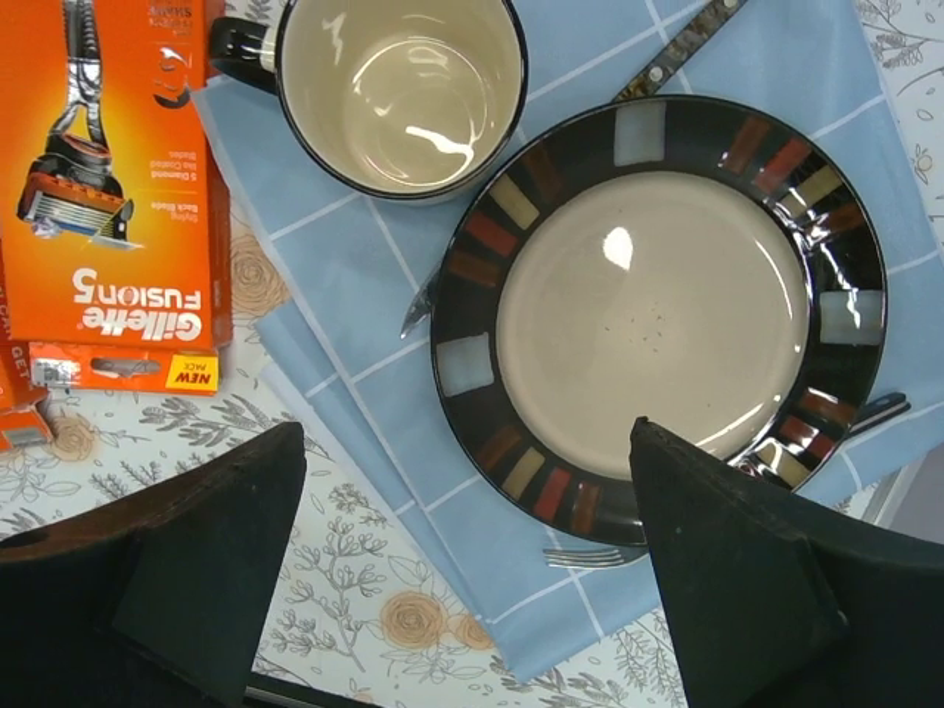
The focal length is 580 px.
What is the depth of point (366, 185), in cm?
21.2
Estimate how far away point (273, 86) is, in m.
0.223
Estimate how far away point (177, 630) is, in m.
0.086
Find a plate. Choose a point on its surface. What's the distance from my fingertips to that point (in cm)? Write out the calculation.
Where the fingertips would meet: at (467, 435), depth ≈ 14.9 cm
Plate: at (667, 264), depth ≈ 29.2 cm
Forward = object depth - fingertip depth = 29.2 - 14.9 = 14.3 cm
Right of the fingertips ≈ 10.0 cm
Down from the fingertips ≈ -6.7 cm
Straight-line distance = √(forward² + right² + down²) = √(14.3² + 10.0² + (-6.7)²) = 18.7 cm
